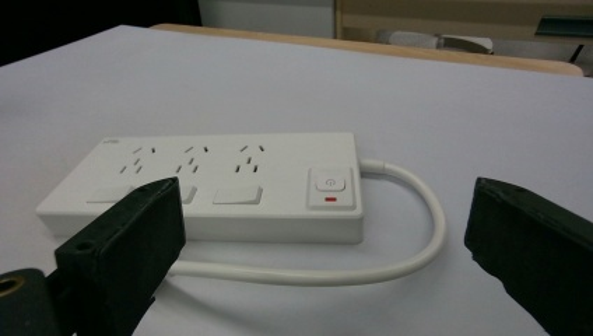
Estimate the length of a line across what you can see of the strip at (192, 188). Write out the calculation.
True size ≈ 21.2 cm
Edges: (55, 188), (360, 188)
Size in the image = 360 − 55 = 305 px
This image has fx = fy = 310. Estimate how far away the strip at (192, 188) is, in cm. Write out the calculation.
Distance = focal length × true size ÷ size in the image = 310 × 21.2 ÷ 305 = 21.5 cm
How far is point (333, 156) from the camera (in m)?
0.21
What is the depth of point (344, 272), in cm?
15.1
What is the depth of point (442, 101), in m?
0.30
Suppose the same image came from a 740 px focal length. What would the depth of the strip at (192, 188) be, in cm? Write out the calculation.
Distance = focal length × true size ÷ size in the image = 740 × 21.2 ÷ 305 = 51.4 cm
